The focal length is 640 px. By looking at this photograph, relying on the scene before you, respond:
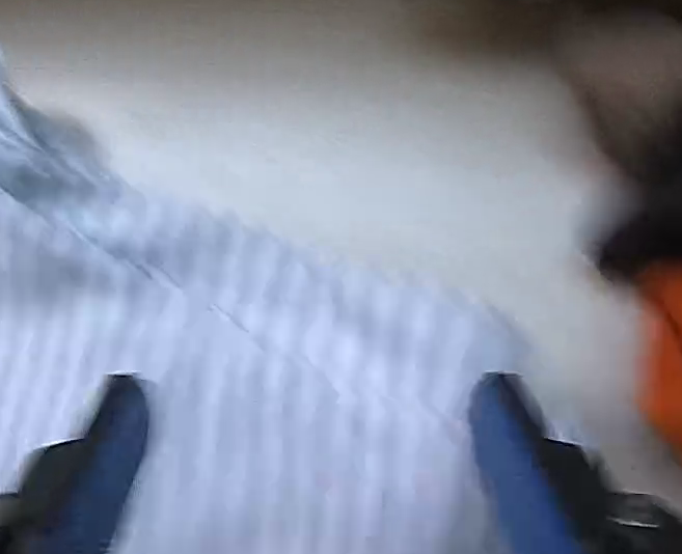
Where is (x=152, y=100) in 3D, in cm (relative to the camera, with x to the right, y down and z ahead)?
(-9.0, -8.4, 28.8)

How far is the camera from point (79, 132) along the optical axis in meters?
0.289

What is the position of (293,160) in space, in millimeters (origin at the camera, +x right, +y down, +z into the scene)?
(-21, -50, 272)

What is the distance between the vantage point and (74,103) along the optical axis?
294 millimetres

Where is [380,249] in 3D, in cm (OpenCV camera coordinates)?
(1.6, -1.1, 25.9)

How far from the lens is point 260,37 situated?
28.8 cm

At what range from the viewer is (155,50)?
29.5cm

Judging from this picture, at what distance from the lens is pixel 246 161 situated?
10.80 inches

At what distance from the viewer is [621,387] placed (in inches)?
9.14

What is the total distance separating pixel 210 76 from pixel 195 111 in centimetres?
1.9

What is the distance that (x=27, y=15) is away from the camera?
314mm

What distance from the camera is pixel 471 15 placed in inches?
10.83

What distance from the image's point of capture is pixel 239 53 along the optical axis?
287 mm
